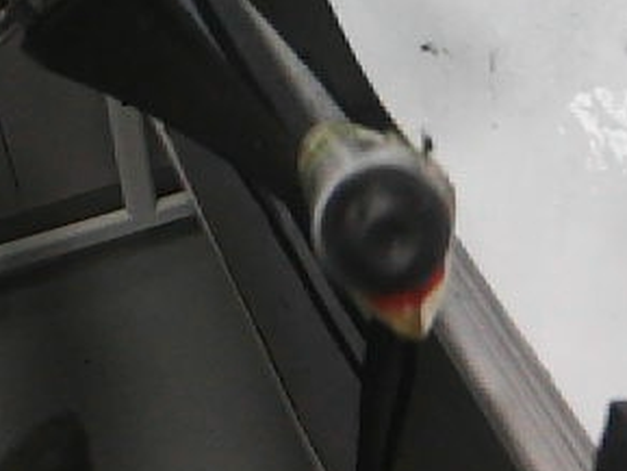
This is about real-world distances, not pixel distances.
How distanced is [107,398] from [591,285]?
3.924ft

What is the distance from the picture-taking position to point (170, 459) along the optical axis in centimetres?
136.6

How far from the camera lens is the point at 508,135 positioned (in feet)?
1.06

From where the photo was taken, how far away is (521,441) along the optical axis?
29.6 cm

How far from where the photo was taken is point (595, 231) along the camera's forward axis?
29.8 cm

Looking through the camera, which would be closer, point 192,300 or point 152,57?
point 152,57

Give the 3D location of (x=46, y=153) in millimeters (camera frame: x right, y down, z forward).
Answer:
(-346, -108, 1394)

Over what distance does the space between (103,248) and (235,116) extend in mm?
1393

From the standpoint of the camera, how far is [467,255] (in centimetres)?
32.5

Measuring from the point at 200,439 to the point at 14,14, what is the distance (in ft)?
4.00

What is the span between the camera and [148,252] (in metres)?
1.56

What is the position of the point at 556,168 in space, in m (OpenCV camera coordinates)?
(0.072, -0.020, 0.311)

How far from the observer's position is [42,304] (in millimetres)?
1513

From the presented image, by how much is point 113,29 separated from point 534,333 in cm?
16.0

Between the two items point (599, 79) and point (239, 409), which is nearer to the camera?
point (599, 79)

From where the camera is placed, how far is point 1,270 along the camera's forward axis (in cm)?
151.1

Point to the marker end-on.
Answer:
[378,224]

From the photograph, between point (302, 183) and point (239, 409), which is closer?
point (302, 183)
